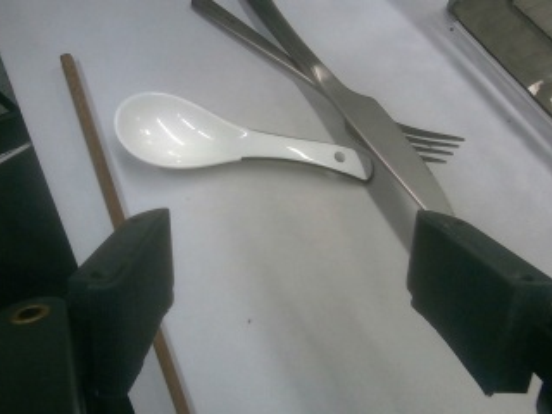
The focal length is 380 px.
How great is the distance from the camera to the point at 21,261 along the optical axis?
0.743ft

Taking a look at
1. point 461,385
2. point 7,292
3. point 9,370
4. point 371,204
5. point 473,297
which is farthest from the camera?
point 7,292

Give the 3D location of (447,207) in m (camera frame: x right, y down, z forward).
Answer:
(0.077, 0.000, 0.172)

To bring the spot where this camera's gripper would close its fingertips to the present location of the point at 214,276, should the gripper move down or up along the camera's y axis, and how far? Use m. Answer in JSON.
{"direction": "down", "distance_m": 0.027}

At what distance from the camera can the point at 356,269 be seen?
7.25 inches

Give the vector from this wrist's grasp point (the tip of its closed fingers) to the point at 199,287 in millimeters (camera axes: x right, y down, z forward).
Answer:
(-40, 32, 65)

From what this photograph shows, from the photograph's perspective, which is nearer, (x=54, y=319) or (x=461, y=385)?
(x=54, y=319)

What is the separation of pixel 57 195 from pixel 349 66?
18.3cm

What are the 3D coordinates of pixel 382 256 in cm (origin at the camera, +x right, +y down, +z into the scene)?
(5.2, 2.4, 18.7)

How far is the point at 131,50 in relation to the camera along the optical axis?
23.0cm

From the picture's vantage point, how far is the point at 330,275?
0.599 ft

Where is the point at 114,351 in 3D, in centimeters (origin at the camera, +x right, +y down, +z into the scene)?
(-2.9, 2.6, 6.6)

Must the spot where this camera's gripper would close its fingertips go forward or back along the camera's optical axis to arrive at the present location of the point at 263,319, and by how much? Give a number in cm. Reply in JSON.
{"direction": "forward", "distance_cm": 6.1}

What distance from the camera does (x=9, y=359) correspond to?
0.170 ft

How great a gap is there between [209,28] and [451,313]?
22.3 cm

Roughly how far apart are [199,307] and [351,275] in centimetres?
7.4

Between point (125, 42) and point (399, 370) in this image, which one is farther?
point (125, 42)

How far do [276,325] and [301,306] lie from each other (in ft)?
0.047

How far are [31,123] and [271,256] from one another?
0.159m

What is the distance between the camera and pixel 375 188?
0.201 m

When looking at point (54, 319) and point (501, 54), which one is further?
point (501, 54)

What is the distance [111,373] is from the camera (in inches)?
2.60

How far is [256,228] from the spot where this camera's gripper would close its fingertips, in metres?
0.079

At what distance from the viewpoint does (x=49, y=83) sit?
0.220 m

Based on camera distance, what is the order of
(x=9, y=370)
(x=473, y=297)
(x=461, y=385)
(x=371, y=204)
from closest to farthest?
(x=9, y=370) → (x=473, y=297) → (x=461, y=385) → (x=371, y=204)

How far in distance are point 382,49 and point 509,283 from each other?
0.669 feet

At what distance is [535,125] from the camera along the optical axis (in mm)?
219
